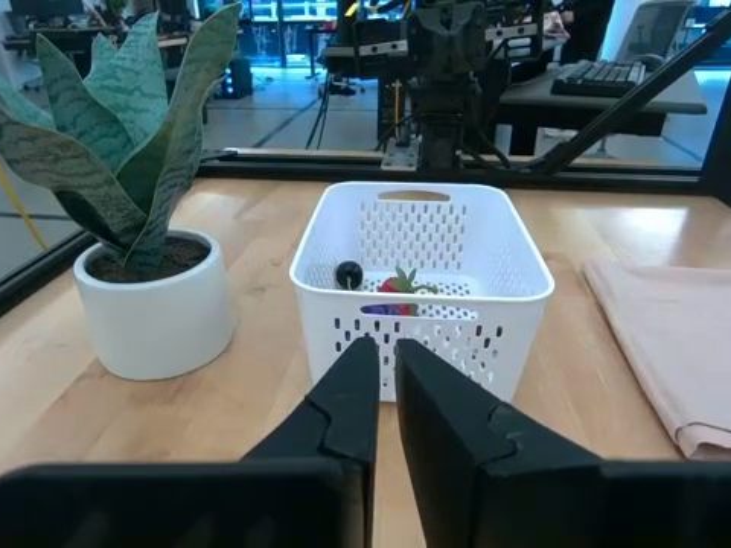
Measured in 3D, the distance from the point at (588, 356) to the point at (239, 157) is 0.605 metres.
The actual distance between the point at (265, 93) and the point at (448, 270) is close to 4.620 metres.
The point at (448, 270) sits 0.460 metres from the camera.
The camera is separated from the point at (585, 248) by 0.514 metres.
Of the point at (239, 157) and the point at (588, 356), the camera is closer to the point at (588, 356).
